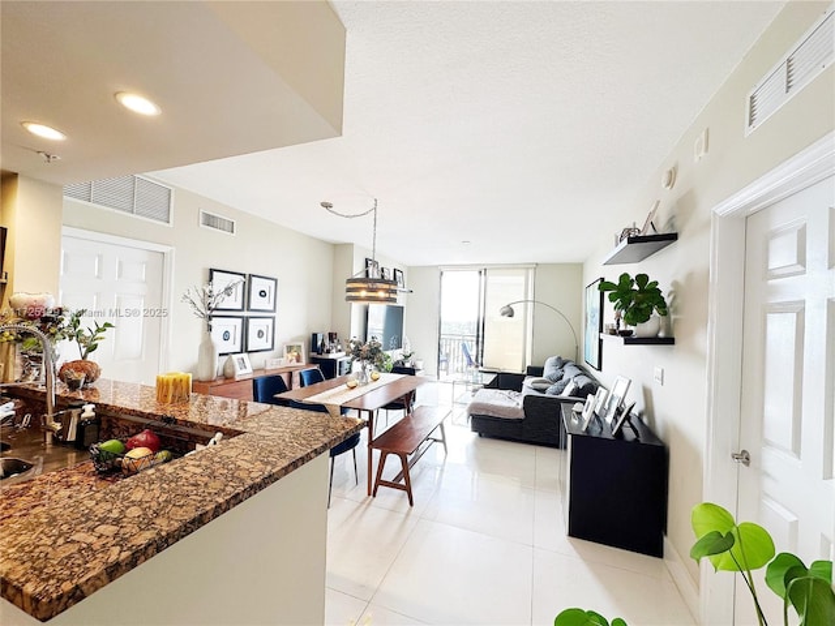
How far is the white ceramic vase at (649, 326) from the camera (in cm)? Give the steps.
Endpoints: (634, 327), (660, 327)
Real size ≈ 17.2 cm
Size in pixels = 660 - 634 = 26 px
Focal length ≈ 340 px
Depth = focal length · real size / size in pixels = 340 · 17.2 / 26 = 224.9 cm
